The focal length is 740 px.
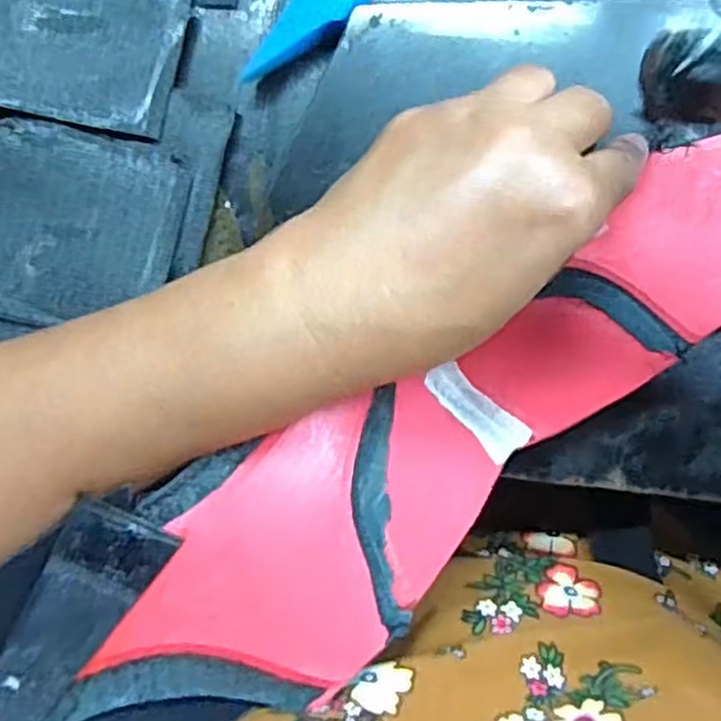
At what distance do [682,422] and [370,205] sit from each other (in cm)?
18.0

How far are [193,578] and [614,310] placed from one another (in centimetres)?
18.0

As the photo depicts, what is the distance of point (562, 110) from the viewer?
22.2cm

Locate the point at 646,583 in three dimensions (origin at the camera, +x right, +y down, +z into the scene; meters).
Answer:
(0.129, 0.097, 0.337)

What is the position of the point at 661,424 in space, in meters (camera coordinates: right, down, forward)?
(0.129, 0.025, 0.313)

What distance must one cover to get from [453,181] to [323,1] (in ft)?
0.477

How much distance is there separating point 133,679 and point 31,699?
1.06 inches

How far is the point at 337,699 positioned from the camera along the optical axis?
9.46 inches

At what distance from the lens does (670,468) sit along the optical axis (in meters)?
0.314

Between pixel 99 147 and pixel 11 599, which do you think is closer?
pixel 11 599

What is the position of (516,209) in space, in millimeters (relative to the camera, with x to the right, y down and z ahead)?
(46, -45, 207)

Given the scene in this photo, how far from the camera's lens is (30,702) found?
22.8 centimetres

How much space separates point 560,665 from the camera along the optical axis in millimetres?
282

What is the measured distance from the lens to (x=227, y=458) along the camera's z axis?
0.786 ft

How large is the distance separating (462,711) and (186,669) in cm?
8.8

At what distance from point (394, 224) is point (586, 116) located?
0.242 feet

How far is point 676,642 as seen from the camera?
299mm

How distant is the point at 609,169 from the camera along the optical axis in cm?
22.5

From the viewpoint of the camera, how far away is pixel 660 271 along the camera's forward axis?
281 millimetres
